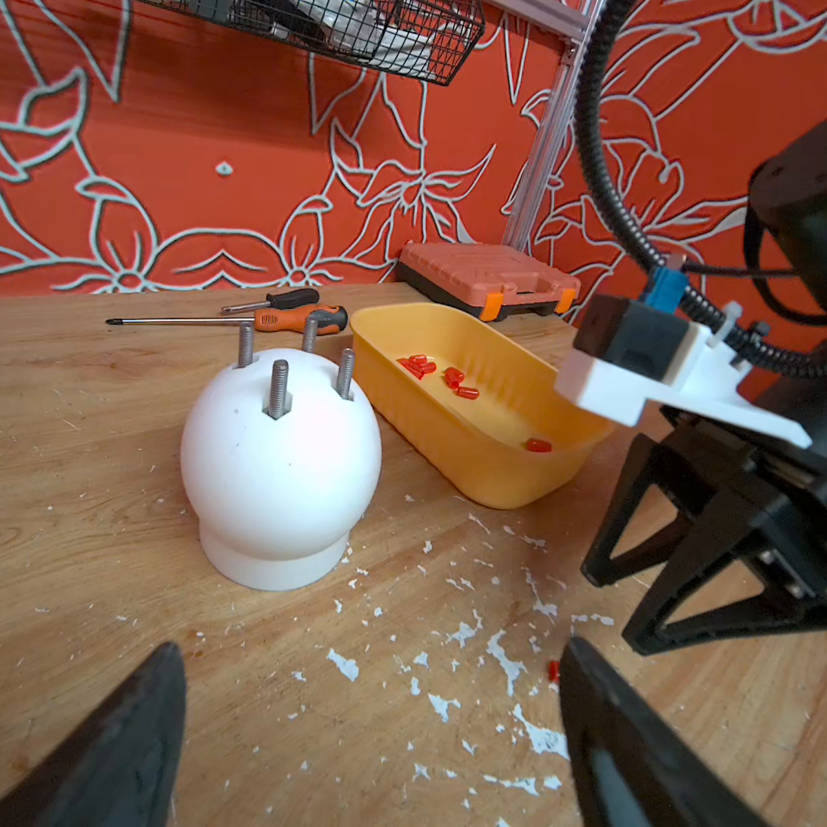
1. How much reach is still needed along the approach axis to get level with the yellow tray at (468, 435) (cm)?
roughly 23.6 cm
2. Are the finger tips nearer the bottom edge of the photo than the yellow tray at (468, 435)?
yes
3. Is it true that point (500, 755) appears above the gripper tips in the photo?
no
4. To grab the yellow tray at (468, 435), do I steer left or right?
right
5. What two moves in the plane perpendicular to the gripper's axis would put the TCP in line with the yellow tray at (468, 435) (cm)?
7.5 cm right, then 9.0 cm down
